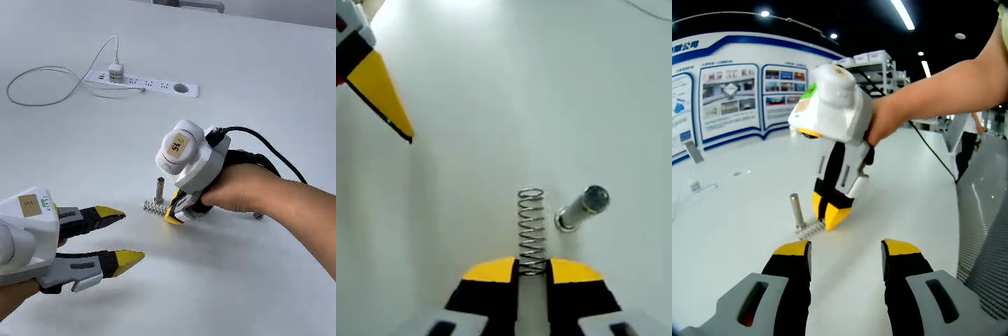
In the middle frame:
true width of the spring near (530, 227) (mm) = 16
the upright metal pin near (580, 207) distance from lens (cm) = 8.6
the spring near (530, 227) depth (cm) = 12.9
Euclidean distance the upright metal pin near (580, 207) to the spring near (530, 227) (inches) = 2.1
